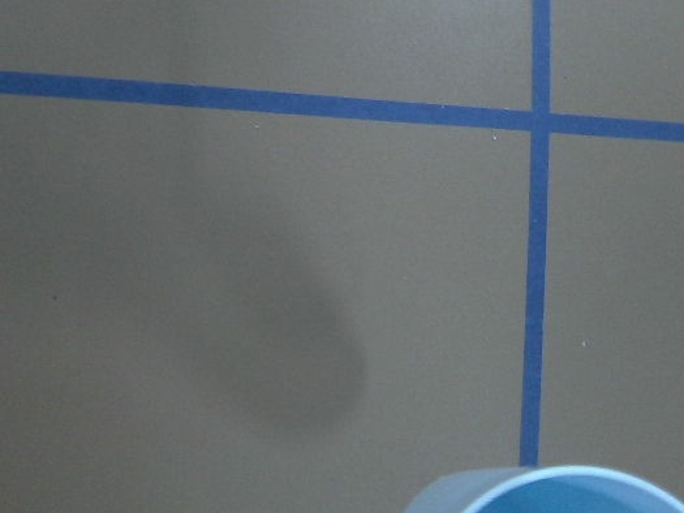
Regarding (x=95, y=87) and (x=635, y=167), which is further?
(x=635, y=167)

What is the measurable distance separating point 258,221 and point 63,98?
0.10 meters

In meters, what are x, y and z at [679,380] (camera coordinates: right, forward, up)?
(0.179, 0.314, -0.066)

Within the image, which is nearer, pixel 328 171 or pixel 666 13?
pixel 328 171

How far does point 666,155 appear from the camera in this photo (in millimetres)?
316

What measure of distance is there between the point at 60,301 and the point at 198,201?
0.07 meters

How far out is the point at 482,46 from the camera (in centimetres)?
30.2

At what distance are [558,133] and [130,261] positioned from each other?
0.22 meters

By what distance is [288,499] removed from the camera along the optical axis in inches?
11.11

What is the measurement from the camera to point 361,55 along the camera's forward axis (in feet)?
0.96

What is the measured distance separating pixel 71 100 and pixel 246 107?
7.7 cm

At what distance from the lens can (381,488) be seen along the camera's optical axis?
28.9 centimetres

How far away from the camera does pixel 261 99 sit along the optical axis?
0.28 meters

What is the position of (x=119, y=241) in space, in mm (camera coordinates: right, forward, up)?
(-100, 274, 7)

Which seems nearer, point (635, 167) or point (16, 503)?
point (16, 503)

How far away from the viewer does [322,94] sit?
29.0cm

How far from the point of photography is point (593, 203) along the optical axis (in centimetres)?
30.9

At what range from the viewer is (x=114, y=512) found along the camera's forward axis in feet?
0.89

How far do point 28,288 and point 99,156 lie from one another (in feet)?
0.22

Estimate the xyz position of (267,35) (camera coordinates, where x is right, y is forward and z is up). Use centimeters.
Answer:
(-3.5, 28.6, 10.3)

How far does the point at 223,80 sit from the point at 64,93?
0.228ft
